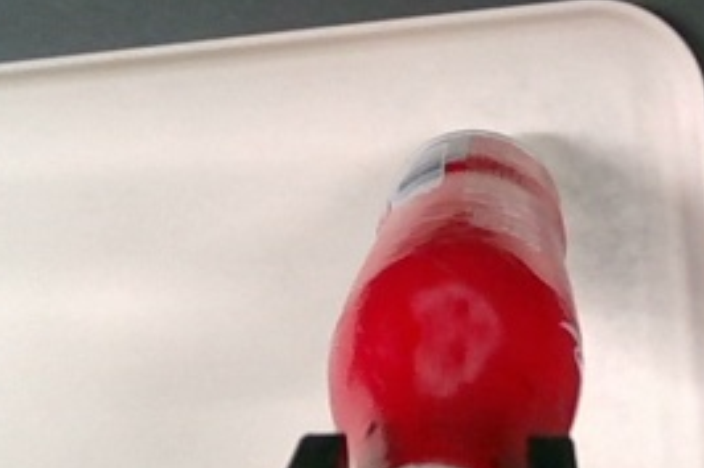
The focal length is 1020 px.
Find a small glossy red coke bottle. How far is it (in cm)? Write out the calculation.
Position in the image: (459, 334)
Endpoints: (342, 428), (565, 428)
Size in the image = 565 - 342 = 223 px
Physical size: about 3.8 cm
Depth = focal length * physical size / size in the image = 1020 * 3.8 / 223 = 17.4 cm
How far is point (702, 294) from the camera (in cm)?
32.9
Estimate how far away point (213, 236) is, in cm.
35.0
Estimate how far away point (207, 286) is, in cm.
35.2
